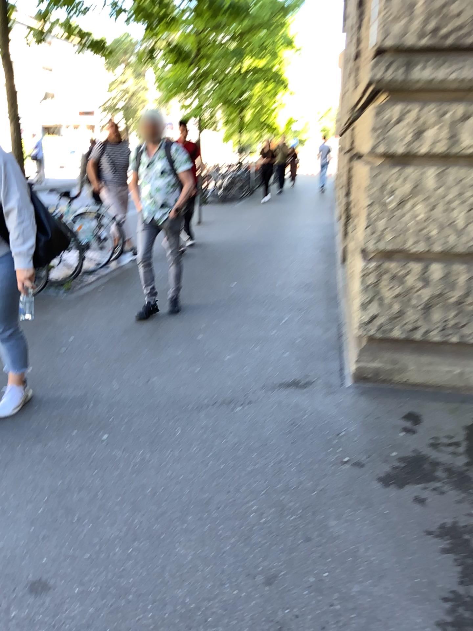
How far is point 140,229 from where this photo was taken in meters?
4.28

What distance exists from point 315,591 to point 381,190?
1.99 meters

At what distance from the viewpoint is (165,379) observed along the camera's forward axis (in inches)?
124

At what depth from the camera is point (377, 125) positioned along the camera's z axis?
8.87 feet

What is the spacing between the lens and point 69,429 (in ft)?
8.57

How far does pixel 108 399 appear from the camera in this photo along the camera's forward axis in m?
2.91

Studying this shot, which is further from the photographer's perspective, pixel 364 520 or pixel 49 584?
pixel 364 520

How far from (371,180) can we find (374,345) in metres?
0.96

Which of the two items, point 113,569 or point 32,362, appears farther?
point 32,362

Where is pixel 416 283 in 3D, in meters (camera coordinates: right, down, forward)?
(1.00, -0.17, 2.92)

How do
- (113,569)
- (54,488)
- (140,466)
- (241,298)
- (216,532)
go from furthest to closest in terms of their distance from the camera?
1. (241,298)
2. (140,466)
3. (54,488)
4. (216,532)
5. (113,569)

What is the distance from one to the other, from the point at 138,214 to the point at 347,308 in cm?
204

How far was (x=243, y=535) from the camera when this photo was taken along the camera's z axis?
1.92 meters

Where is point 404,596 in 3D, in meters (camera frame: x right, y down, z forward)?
(0.53, 0.90, 1.67)

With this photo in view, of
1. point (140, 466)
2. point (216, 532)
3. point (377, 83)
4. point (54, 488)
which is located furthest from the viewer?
point (377, 83)

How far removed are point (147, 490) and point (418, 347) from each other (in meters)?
1.78

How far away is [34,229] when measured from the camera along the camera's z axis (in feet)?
8.03

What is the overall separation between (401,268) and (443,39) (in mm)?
1145

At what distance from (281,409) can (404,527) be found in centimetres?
98

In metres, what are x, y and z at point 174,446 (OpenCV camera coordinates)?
(-0.29, 0.62, 2.47)

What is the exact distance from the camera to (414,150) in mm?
2729

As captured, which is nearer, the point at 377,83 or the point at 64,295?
the point at 377,83

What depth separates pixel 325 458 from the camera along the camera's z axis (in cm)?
238
